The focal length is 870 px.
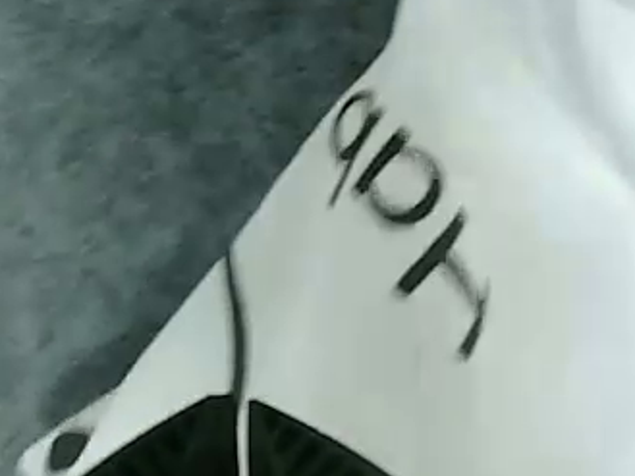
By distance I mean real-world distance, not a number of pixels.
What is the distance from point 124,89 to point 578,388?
4.10 inches

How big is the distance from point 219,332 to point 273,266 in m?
0.014

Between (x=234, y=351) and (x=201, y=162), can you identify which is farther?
(x=201, y=162)

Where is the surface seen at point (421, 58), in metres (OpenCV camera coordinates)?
(0.016, -0.028, 0.140)

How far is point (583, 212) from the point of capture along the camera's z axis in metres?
0.132

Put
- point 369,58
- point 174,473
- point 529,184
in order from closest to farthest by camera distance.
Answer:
point 174,473 < point 529,184 < point 369,58

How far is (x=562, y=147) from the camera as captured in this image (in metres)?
0.131

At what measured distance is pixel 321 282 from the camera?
142mm

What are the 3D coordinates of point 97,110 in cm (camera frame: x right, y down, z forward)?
(-4.5, -2.6, 17.7)

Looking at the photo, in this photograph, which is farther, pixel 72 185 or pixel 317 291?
pixel 72 185

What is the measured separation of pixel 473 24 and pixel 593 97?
0.021m

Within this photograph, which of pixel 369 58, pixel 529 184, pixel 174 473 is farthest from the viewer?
pixel 369 58

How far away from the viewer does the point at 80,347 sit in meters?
0.179

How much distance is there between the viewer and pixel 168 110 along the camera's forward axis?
0.177 metres

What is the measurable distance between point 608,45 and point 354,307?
55 millimetres

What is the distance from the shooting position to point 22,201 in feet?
0.586

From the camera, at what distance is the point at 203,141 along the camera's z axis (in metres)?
0.177

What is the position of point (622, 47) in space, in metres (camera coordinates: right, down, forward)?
(0.045, -0.028, 0.131)

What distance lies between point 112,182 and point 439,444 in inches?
3.35

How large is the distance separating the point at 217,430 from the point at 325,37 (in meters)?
0.088

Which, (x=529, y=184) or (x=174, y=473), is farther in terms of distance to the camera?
(x=529, y=184)

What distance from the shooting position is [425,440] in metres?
0.139

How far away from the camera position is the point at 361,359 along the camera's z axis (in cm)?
14.0
